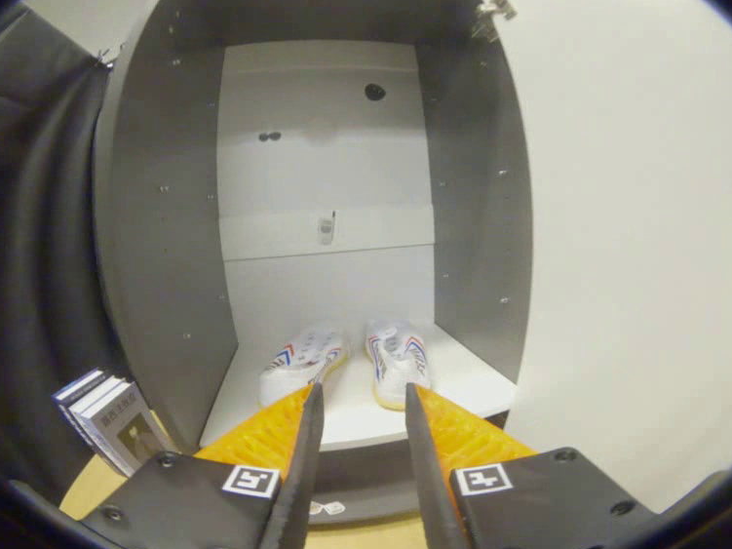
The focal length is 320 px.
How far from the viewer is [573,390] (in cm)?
22.3

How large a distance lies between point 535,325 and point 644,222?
0.164 m

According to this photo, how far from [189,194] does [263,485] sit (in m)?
0.360

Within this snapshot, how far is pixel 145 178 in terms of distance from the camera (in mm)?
213

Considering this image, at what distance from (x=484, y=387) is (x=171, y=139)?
46.2cm

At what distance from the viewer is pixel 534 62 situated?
7.87 inches

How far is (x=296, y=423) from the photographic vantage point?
0.362 feet

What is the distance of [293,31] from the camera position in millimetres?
377

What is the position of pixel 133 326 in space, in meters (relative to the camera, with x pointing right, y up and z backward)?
(-0.170, -0.045, -0.186)

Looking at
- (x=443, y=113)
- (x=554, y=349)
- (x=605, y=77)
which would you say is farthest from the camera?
(x=443, y=113)

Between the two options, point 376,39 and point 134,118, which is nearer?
point 134,118

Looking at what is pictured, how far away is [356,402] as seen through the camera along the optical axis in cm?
32.2

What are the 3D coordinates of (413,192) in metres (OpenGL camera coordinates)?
(0.080, 0.158, -0.518)

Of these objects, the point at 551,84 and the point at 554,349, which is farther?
the point at 554,349

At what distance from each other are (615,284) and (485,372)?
224 mm

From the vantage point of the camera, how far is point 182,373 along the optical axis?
0.837ft

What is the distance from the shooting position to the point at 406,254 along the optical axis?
0.536 metres

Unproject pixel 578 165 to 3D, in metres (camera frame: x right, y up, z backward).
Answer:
(0.168, 0.097, -0.198)

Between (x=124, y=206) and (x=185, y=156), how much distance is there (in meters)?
0.161

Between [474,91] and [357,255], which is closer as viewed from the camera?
[474,91]

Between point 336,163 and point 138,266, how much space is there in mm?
366

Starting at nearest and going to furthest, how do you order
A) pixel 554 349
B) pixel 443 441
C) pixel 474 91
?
pixel 443 441, pixel 554 349, pixel 474 91

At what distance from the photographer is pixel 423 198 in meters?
0.522
